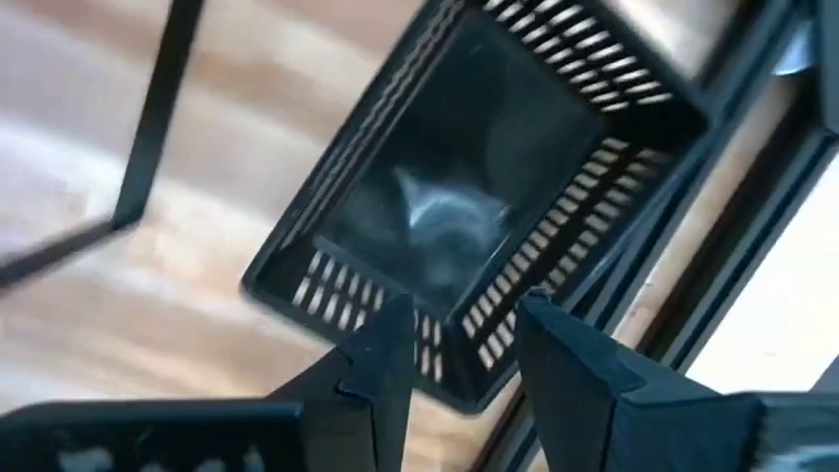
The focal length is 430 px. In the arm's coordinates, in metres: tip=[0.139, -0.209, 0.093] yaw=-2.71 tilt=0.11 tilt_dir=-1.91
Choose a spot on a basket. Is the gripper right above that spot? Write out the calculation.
Basket: pixel (485, 197)
Where the gripper would land: (431, 216)
Offset right in the picture ~ 0.027 m
Offset up in the picture ~ 0.008 m
Picture right, in the arm's axes = (cos(yaw), sin(yaw)) = (cos(-2.71), sin(-2.71)) = (-0.908, -0.418)
Picture up, in the arm's axes = (-sin(yaw), cos(yaw)) = (0.418, -0.908)
Move = offset right * picture right + offset up * picture up = 0.027 * (-0.908, -0.418) + 0.008 * (0.418, -0.908) = (-0.021, -0.019) m
Target = tip + move = (0.139, -0.209) + (-0.021, -0.019) = (0.118, -0.228) m
Distance to move = sqrt((-0.021)**2 + (-0.019)**2) = 0.028 m
Lined up (within 0.02 m)? 0.028 >= 0.02, so no
